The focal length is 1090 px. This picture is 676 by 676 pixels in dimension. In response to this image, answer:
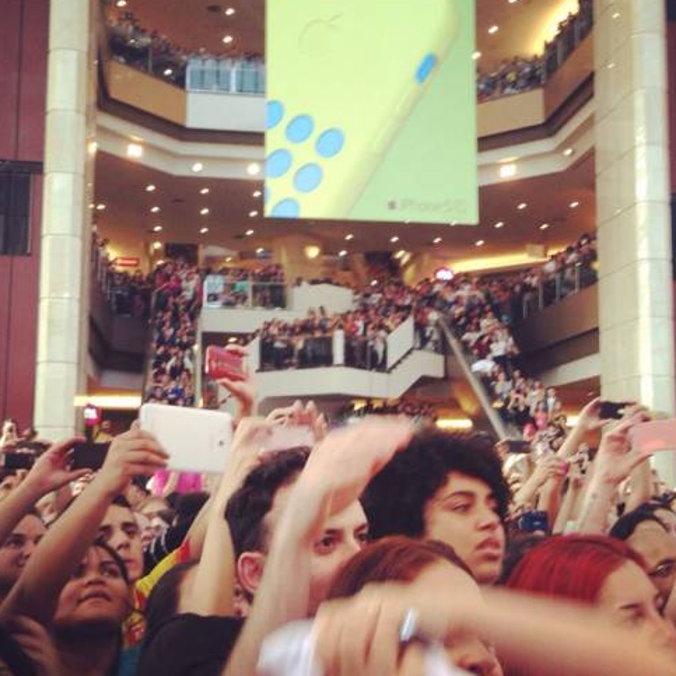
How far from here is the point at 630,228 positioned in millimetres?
13288

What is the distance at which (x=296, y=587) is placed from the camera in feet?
4.79

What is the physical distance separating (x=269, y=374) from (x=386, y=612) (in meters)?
17.2

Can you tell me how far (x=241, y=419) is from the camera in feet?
8.99

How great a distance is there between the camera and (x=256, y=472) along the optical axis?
2125 mm

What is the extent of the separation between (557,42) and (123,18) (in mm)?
8305

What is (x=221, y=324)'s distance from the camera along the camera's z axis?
19.8m

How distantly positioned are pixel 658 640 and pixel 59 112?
12.2 m

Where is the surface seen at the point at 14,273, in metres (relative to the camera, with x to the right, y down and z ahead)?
(-3.78, -0.75, 12.81)

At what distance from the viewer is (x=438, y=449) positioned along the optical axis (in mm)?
2454

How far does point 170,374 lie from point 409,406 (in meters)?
3.97

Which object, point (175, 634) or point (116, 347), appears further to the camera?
point (116, 347)

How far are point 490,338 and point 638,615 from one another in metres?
16.7

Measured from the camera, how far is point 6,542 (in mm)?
2849

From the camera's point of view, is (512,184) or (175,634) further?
(512,184)

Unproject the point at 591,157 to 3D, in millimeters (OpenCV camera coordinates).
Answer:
(4479, -3192, 19189)

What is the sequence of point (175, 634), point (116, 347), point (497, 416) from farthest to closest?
point (116, 347)
point (497, 416)
point (175, 634)

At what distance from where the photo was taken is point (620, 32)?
1376 centimetres

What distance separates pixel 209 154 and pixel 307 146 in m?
10.5

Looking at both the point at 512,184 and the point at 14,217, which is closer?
the point at 14,217

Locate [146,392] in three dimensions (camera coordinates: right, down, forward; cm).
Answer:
(-312, 89, 1776)

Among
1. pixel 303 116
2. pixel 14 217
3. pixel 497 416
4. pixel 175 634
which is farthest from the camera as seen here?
pixel 497 416

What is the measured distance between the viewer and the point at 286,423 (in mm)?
2656
